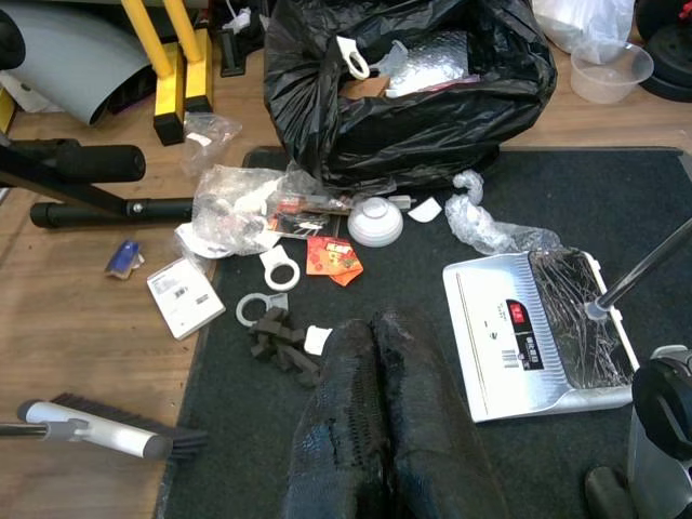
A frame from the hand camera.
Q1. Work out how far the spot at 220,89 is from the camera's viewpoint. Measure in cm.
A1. 111.1 cm

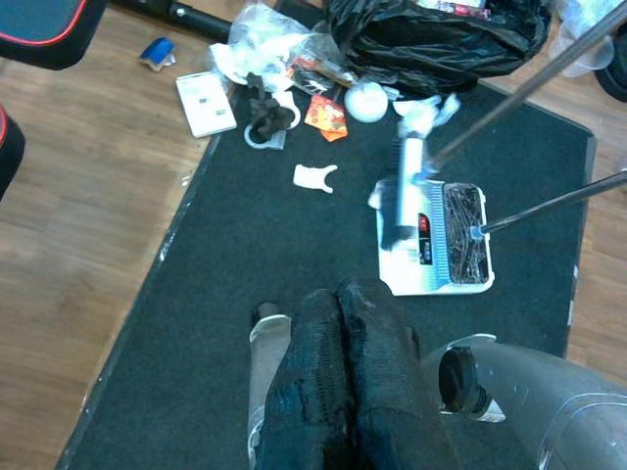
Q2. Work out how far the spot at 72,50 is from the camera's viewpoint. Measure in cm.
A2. 37.2 cm

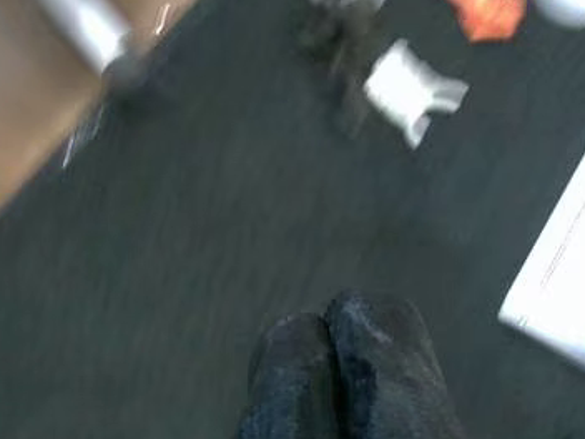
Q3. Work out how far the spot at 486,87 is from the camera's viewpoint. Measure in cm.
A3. 70.8 cm

